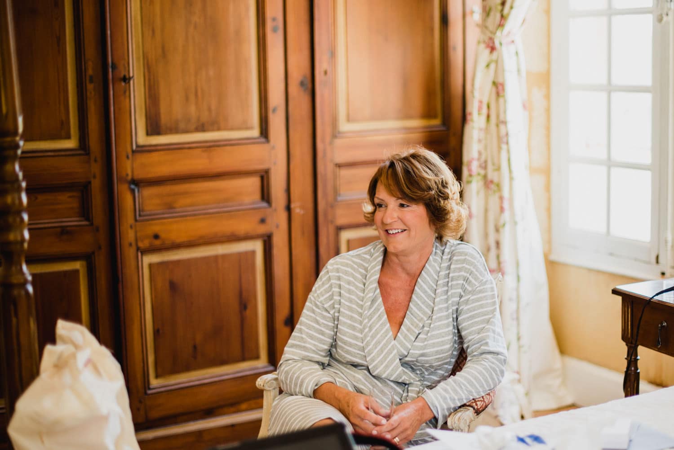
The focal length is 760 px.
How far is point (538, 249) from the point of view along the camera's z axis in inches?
136

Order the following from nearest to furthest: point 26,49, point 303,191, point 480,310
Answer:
point 480,310 → point 26,49 → point 303,191

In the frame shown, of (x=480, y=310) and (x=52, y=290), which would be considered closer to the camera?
(x=480, y=310)

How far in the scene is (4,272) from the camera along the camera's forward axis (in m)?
1.53

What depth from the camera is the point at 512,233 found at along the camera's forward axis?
336 centimetres

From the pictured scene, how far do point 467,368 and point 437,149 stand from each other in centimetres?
164

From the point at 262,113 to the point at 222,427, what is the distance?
1.32 metres

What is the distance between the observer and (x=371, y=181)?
7.36 ft

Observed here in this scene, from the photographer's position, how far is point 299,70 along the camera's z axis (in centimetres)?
318

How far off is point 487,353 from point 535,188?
1.68 meters

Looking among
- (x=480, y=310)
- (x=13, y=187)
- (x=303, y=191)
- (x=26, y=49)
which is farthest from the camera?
(x=303, y=191)

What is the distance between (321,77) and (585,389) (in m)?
1.83

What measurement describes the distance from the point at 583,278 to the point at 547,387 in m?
0.53

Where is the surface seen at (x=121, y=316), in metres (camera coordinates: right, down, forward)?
(-0.83, 0.35, 2.93)

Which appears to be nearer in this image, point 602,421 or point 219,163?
point 602,421

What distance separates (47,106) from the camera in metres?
2.79

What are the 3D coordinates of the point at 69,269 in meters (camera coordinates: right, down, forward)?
(-1.01, 0.17, 2.86)

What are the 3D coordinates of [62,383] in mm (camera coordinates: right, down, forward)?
(-494, 286, 1371)

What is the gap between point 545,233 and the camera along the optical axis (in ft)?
11.9

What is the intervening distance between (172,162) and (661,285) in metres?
1.83

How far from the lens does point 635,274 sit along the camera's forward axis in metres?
3.16

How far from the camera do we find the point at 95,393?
138 cm

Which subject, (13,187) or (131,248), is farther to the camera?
(131,248)
